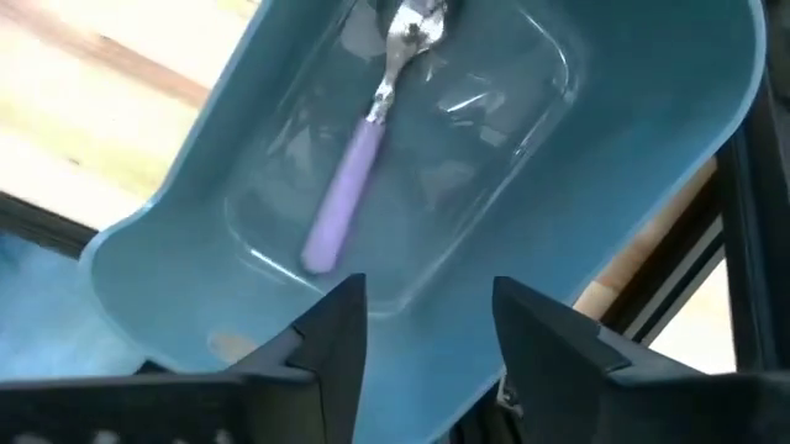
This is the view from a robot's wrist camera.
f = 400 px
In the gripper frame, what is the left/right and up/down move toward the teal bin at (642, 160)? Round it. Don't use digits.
right by eight centimetres, up by three centimetres
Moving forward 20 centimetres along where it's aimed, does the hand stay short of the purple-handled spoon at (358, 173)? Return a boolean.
false
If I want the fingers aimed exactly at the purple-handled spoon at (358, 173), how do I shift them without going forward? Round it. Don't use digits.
left by three centimetres, up by one centimetre
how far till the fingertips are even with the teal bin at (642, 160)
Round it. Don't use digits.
five centimetres
